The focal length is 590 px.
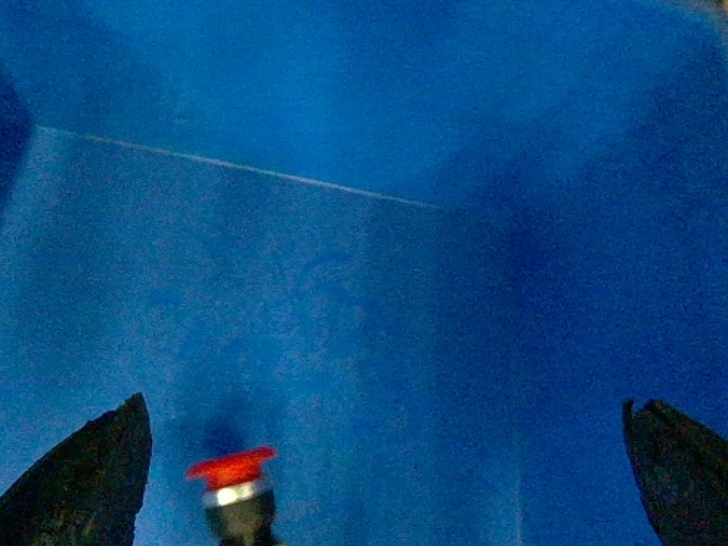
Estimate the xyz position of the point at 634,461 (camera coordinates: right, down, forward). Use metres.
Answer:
(0.045, 0.032, 0.100)

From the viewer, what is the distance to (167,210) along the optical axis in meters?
0.32

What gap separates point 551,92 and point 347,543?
23.2 cm

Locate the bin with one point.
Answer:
[304,77]

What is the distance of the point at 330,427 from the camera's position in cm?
29.6

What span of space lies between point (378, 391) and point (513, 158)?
0.14m

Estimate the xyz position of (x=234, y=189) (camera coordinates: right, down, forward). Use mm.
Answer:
(-75, -48, 335)

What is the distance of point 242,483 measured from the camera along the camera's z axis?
23.7 centimetres

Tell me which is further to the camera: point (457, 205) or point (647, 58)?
point (457, 205)

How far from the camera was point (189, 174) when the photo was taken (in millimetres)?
331

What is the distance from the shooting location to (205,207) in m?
0.33

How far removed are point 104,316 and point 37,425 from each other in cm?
5.9

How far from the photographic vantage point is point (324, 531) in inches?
10.72

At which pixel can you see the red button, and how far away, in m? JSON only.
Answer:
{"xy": [231, 468], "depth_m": 0.239}

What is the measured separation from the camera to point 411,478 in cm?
29.8

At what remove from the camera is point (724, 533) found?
8.0 centimetres

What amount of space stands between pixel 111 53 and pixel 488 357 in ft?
0.82
